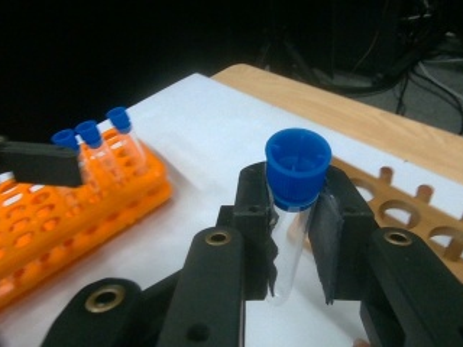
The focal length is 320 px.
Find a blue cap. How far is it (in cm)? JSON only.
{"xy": [298, 151], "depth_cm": 7.5}
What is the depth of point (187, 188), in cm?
35.3
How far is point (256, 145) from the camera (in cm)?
39.1
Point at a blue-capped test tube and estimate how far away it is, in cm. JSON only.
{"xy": [117, 114], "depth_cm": 26.3}
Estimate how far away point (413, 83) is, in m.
1.601
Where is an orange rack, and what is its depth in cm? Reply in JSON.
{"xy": [47, 223], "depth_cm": 28.3}
